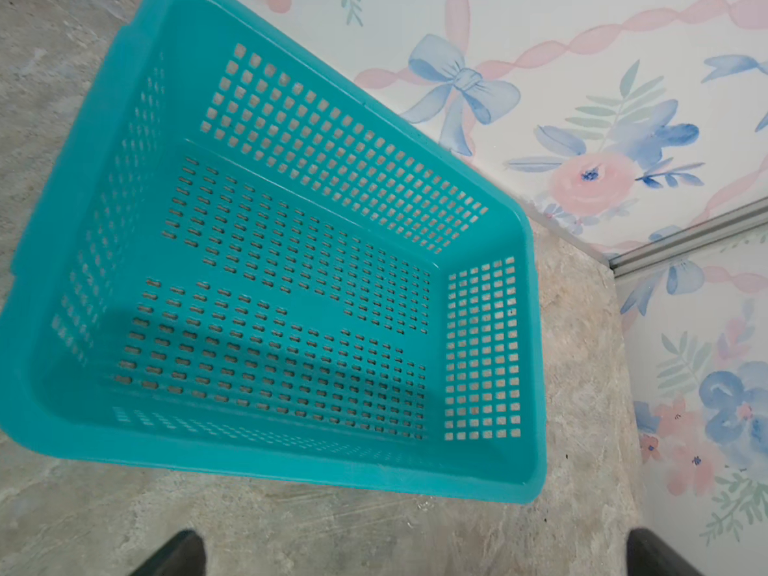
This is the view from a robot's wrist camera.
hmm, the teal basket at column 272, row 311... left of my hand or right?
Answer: left
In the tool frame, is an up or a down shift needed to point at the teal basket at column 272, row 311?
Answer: down
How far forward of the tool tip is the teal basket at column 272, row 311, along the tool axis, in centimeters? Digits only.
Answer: 24.2
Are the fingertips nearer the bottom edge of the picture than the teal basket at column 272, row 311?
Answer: yes
